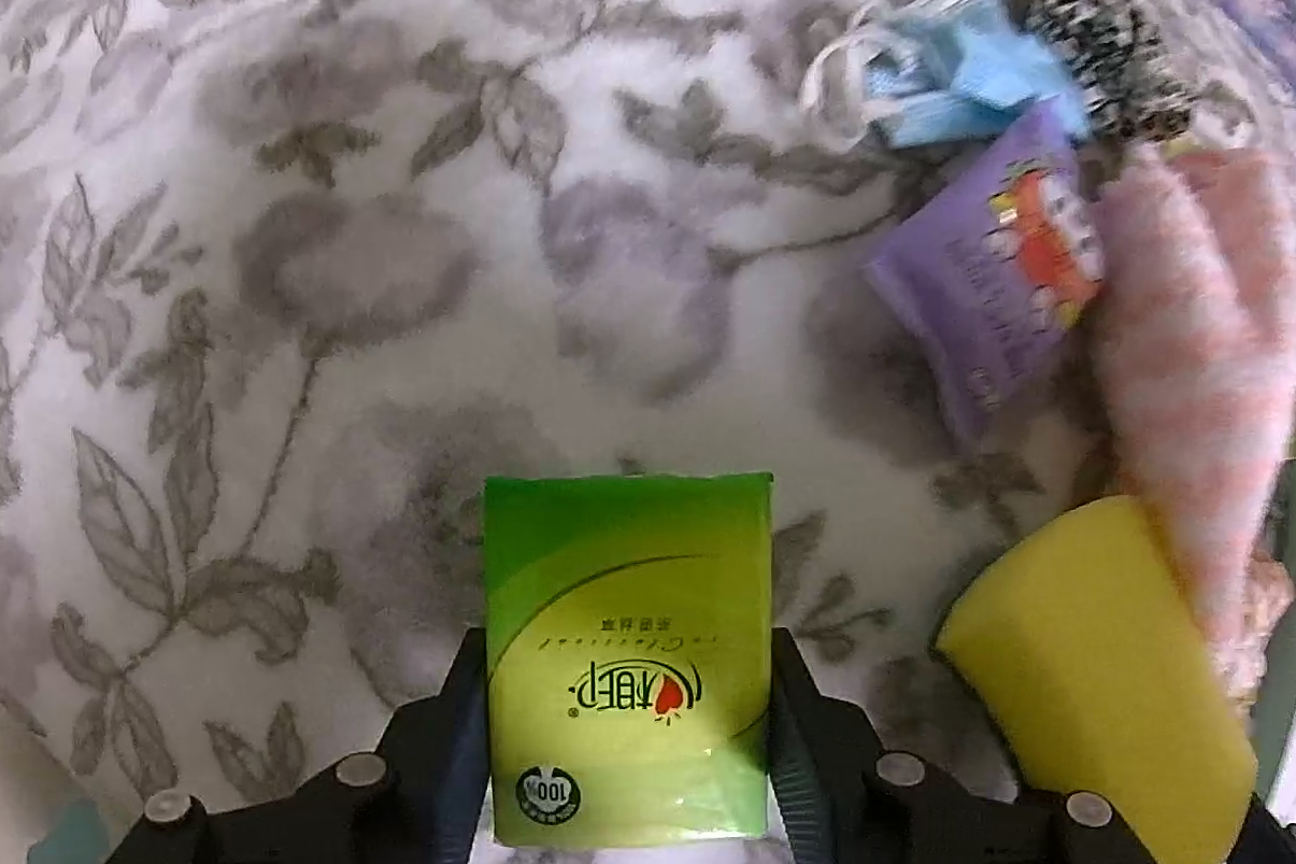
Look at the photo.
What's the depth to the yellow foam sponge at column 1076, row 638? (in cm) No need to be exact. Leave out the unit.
11
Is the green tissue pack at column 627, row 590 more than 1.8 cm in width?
yes
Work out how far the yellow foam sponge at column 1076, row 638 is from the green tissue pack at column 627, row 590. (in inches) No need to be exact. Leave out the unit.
4
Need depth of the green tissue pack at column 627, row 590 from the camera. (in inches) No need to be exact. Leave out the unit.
4
